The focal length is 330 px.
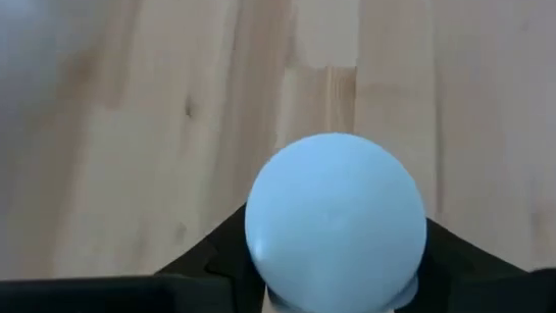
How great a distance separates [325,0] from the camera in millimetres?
204

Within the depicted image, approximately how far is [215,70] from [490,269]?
0.18 m

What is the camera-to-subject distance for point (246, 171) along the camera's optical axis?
0.618 ft

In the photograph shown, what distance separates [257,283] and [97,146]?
0.576 ft

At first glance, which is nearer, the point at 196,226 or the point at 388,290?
the point at 388,290

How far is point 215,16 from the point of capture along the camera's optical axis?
0.719 ft

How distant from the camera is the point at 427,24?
7.32 inches

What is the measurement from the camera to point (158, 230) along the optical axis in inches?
7.54

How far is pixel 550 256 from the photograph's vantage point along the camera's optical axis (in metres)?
0.15

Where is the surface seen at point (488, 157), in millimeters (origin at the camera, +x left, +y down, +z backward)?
(-106, 0, -162)

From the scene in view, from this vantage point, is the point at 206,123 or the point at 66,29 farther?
the point at 66,29

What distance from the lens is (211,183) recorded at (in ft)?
0.63

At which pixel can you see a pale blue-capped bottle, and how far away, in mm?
(336, 227), 70 mm

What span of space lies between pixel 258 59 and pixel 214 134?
0.05m

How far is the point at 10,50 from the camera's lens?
252mm

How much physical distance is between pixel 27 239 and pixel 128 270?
0.07 m

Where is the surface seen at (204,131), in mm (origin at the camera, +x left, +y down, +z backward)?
(44, -15, -200)
